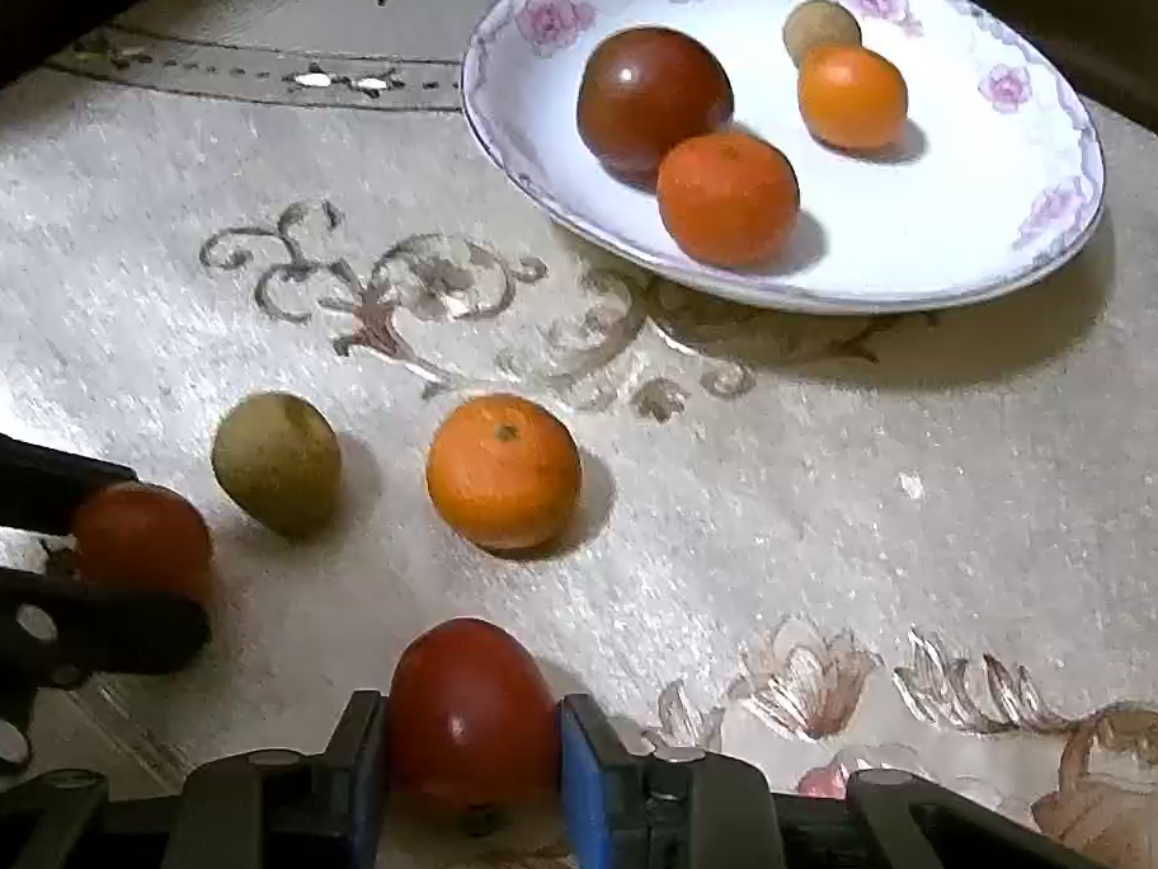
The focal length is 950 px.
Which is horizontally closer to the right edge of the image, the dark tomato seen at <653, 89> or the red tomato seen at <470, 703>?
the dark tomato

In image coordinates where x increases rightward, what sign, negative or positive, does the horizontal displacement from the red tomato seen at <470, 703> to the dark tomato seen at <653, 89> have?
positive

